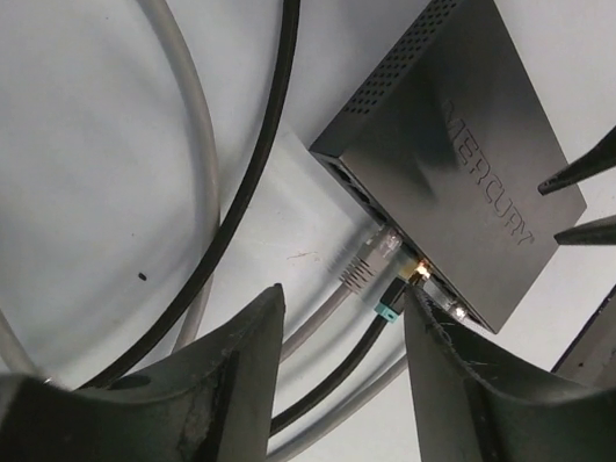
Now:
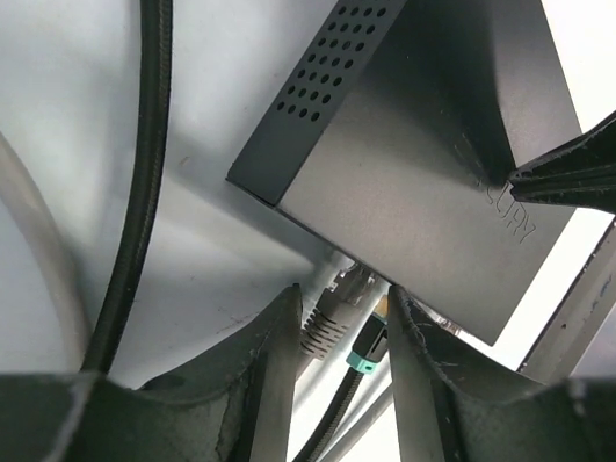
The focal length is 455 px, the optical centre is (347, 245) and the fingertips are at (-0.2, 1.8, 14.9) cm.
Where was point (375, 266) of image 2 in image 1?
[400, 227]
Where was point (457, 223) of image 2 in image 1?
[463, 211]
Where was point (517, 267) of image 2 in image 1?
[516, 265]
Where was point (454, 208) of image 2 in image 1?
[460, 198]
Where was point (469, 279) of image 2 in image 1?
[475, 265]
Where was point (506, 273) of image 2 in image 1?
[507, 268]
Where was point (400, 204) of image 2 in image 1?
[419, 184]
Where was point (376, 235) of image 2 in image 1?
[401, 201]
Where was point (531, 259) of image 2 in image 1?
[529, 262]
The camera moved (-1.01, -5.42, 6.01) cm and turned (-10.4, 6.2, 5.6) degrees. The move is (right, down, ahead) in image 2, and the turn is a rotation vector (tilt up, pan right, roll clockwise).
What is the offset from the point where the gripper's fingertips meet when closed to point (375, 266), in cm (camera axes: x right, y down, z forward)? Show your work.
Match in image 1: (400, 227)
Lens distortion: small
With the camera's turn undone = (400, 227) rotated by (10.4, -6.2, -5.6) degrees = (345, 140)
Parallax in y = 140 - 266 = -126 px
Pixels from centre = 140 - 245 = -105 px
Depth = (focal length * move down - pixels from centre * move ahead) / parallax = (455 * (-5.42) - (-105) * 6.01) / (-126) = (-2466.1 - (-631.05)) / (-126) = -1835.05 / (-126) = 14.6 cm
Right of the camera = (x - centre x) * depth / focal length = (375 - 347) * 14.6 / 455 = 0.9 cm
Down from the camera = (y - centre y) * depth / focal length = (266 - 245) * 14.6 / 455 = 0.7 cm
From the fingertips = (right, down, depth) - fingertips = (0.9, 0.7, 14.6) - (-0.2, 1.8, 14.9) = (1.1, -1.1, -0.3) cm
Between the fingers? maybe
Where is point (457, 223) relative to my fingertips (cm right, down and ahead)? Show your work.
Match in image 1: (463, 211)
Lens distortion: small
With the camera's turn undone = (463, 211) rotated by (10.4, -6.2, -5.6) degrees = (407, 119)
Parallax in y = 119 - 223 = -104 px
Pixels from centre = 119 - 245 = -126 px
Depth = (focal length * move down - pixels from centre * move ahead) / parallax = (455 * (-5.42) - (-126) * 6.01) / (-104) = (-2466.1 - (-757.26)) / (-104) = -1708.84 / (-104) = 16.4 cm
Right of the camera = (x - centre x) * depth / focal length = (457 - 347) * 16.4 / 455 = 4.0 cm
Down from the camera = (y - centre y) * depth / focal length = (223 - 245) * 16.4 / 455 = -0.8 cm
From the fingertips = (right, down, depth) - fingertips = (4.0, -0.8, 16.4) - (-0.2, 1.8, 14.9) = (4.2, -2.6, 1.5) cm
Between the fingers? no
